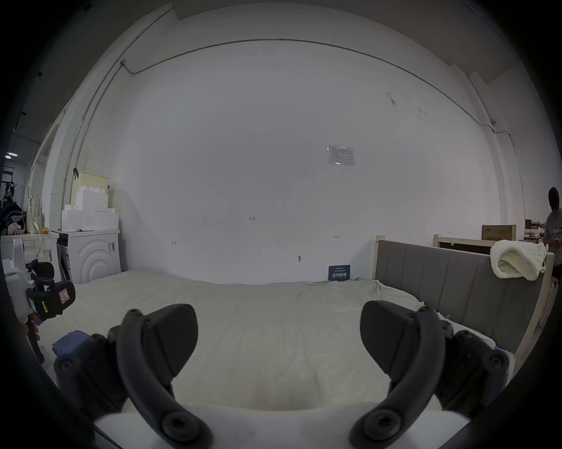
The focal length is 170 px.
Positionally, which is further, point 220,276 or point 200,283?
point 220,276

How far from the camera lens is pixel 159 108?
112.2cm

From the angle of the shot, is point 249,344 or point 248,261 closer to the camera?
point 249,344

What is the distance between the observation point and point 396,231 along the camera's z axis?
1208 millimetres

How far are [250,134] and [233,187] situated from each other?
44.5 centimetres

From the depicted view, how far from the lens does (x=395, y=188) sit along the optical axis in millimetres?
1208

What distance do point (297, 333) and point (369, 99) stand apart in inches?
77.63

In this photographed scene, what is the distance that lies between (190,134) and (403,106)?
221.1 cm

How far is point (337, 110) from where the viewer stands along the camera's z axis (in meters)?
1.186

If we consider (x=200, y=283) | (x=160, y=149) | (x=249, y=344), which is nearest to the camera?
(x=249, y=344)

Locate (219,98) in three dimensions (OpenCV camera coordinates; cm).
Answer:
(-56.1, -114.2, 114.7)

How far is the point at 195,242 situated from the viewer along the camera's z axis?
115.2 centimetres

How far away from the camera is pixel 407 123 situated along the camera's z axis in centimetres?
121.3

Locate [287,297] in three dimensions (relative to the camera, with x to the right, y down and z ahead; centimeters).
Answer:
(3.3, 41.1, 88.2)

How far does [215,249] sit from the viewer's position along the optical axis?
1157 millimetres

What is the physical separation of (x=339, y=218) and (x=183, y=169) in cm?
128.5

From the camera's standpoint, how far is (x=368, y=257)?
1.197 m

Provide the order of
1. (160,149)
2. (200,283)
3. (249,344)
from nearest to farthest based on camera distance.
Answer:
(249,344) < (200,283) < (160,149)

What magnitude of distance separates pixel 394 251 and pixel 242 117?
1502 mm

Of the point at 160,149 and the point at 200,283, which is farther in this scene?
the point at 160,149

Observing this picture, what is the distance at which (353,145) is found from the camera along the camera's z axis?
1193mm

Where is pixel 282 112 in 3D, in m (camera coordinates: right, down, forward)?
(0.005, -0.931, 1.169)

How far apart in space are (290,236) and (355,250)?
0.524 m
